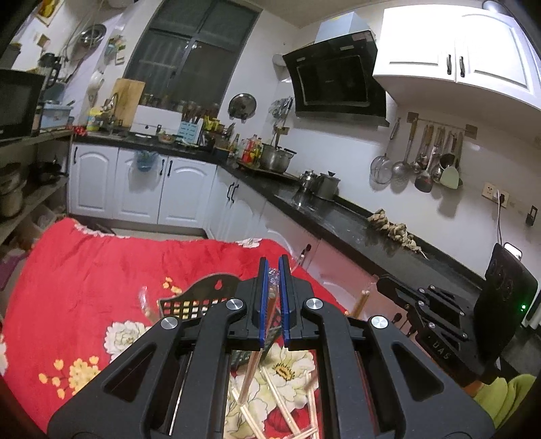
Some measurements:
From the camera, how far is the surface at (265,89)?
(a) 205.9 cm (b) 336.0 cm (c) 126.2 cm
(a)
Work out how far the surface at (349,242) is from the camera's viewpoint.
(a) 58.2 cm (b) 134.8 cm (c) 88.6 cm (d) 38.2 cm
(a)
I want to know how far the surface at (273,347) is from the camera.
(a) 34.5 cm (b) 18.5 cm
(a)
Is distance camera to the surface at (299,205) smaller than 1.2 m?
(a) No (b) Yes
(b)
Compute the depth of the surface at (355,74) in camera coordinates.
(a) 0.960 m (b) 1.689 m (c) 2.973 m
(a)
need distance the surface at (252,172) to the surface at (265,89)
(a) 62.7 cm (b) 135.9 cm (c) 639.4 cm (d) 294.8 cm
(b)
